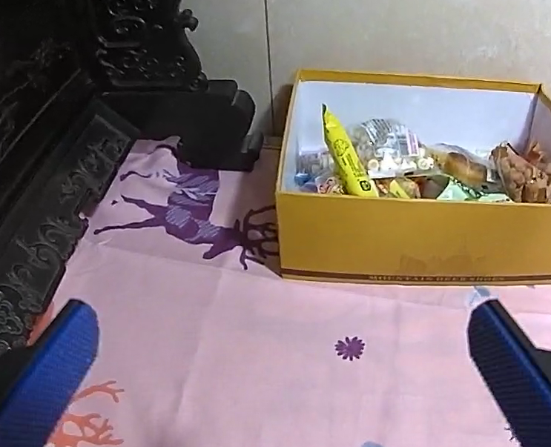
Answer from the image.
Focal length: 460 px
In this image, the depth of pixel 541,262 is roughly 405 millimetres.
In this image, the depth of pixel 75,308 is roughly 107 millimetres.
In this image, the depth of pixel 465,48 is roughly 508 millimetres.
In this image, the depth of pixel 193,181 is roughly 576 millimetres.
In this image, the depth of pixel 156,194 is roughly 555 millimetres.
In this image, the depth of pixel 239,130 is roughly 544 millimetres.
